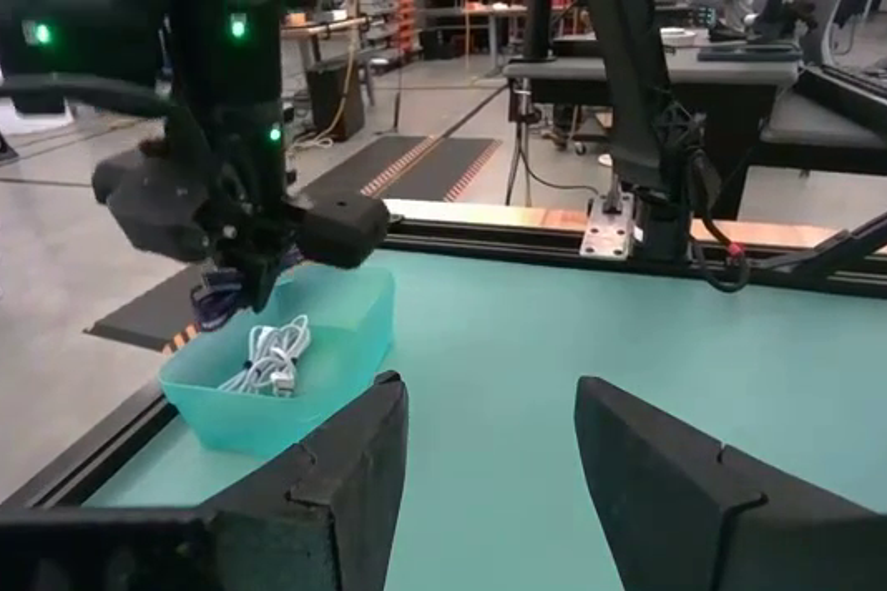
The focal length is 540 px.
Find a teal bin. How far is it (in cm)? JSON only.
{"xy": [253, 424], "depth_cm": 37.2}
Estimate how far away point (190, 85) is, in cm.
28.0
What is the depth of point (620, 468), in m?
0.085
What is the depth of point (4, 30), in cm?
22.6
